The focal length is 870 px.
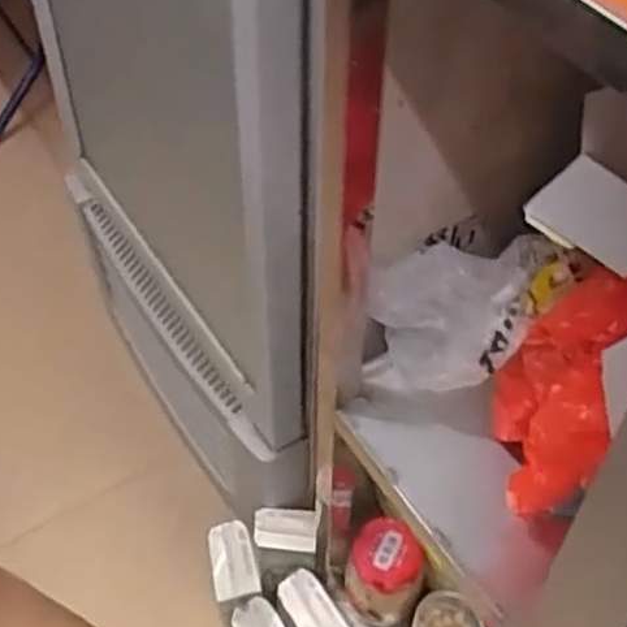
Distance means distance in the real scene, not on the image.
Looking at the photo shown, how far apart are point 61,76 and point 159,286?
1.146 ft

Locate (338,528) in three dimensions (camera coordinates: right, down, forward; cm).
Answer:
(3.4, 28.2, 116.5)

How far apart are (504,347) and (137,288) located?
0.749m

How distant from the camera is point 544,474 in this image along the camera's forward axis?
68.5cm

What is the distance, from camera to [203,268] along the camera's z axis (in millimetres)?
1126

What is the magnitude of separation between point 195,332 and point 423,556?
0.425 m

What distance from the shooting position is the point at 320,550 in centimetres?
118.4

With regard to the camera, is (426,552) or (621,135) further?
(426,552)

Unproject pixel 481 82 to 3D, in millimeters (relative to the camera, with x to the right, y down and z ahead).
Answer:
(149, -204, 757)

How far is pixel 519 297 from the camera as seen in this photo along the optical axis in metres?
0.731

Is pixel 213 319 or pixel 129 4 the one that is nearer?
pixel 129 4

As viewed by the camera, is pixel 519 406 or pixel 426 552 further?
pixel 426 552

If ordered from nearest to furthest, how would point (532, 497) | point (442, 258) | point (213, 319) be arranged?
1. point (532, 497)
2. point (442, 258)
3. point (213, 319)

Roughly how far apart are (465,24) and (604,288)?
23.5 cm

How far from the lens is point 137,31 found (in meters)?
1.053

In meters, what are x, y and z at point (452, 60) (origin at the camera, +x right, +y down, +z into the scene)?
(0.119, -0.217, 0.735)

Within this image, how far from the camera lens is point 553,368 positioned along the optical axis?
732 millimetres

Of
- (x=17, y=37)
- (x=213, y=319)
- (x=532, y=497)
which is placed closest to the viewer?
(x=532, y=497)

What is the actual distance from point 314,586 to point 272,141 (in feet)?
1.991

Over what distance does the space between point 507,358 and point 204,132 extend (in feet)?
1.495

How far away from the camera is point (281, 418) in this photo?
3.628 feet

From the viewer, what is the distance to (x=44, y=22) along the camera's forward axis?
1241 mm

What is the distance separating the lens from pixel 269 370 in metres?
1.085
